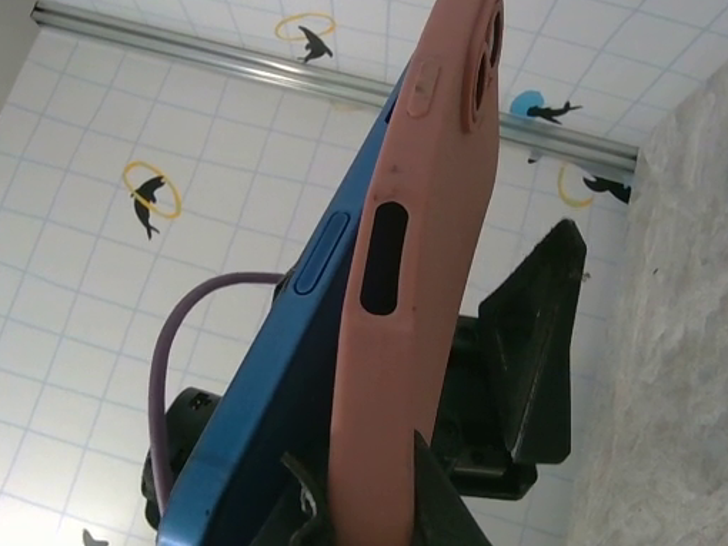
Let me know the depth of the pink case at column 431, row 198. In cm, please. Number only. Answer: 9.9
Let me know the depth of the blue phone at column 274, row 385. In cm, please. Number only. Answer: 9.7
Let me know the depth of the point at column 146, row 64. In cm, please. Number only. Answer: 86.5
Let me know the depth of the point at column 353, row 44. In cm, please. Number only. Answer: 75.9
Let me know the depth of the point at column 10, row 37. In cm, please. Number only. Answer: 189.6
Let me know the depth of the point at column 103, row 44. In cm, please. Number only. Answer: 87.1
the point at column 259, row 153 or the point at column 370, row 478 nearer to camera Answer: point at column 370, row 478
Tell me how far into the scene the point at column 617, row 12 sits, measured from the camera. In cm, please. Number only. Answer: 57.5
